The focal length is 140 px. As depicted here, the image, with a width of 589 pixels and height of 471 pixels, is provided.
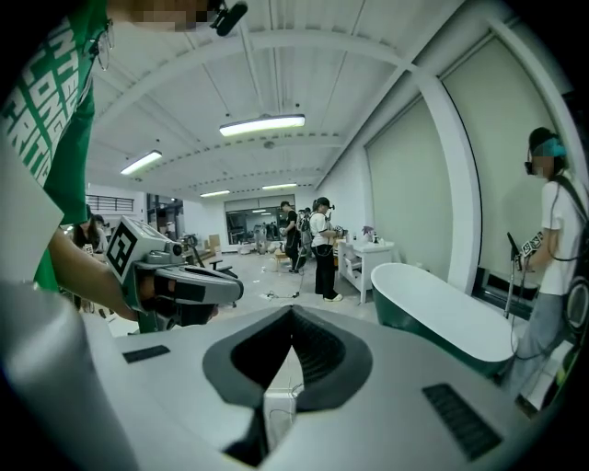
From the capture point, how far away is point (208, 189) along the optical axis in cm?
441.1

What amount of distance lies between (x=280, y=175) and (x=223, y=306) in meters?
4.066

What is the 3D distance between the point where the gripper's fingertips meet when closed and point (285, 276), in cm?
308.2

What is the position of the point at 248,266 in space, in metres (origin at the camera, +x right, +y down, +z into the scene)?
(-1.329, 0.855, 4.013)

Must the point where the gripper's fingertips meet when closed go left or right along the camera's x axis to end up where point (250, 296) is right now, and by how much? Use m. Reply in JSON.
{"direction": "left", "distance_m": 0.717}

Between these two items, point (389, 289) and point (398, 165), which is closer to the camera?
point (389, 289)

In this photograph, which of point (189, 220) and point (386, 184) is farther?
point (189, 220)

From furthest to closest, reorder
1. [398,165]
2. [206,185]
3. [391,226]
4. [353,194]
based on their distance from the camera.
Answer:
[206,185]
[353,194]
[391,226]
[398,165]

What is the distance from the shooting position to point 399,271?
47.23 inches

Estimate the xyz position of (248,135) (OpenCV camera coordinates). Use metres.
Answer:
(-0.845, -1.908, 2.186)

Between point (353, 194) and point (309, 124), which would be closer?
point (309, 124)

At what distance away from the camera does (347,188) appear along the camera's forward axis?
297.7 centimetres

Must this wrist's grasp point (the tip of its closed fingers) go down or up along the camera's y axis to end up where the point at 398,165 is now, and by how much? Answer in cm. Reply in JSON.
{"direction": "up", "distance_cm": 107.1}

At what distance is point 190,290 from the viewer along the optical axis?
0.425 ft

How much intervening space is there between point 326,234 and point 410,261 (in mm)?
1213

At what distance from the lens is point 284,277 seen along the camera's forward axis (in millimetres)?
3008

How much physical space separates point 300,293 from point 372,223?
5.866ft

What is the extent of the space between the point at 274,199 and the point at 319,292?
357.3cm

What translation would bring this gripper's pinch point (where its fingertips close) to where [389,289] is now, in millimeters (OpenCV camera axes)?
(933, 442, 1030)

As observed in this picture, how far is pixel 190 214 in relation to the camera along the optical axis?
4.605 meters

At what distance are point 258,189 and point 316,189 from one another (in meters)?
2.040

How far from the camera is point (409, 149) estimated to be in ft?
4.196

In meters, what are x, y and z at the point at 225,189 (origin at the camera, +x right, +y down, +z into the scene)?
(-2.418, -1.696, 4.494)

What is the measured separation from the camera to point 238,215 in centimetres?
472.5

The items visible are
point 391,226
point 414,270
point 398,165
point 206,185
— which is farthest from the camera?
point 206,185

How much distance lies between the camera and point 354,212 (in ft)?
9.010

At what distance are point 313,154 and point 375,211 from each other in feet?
7.004
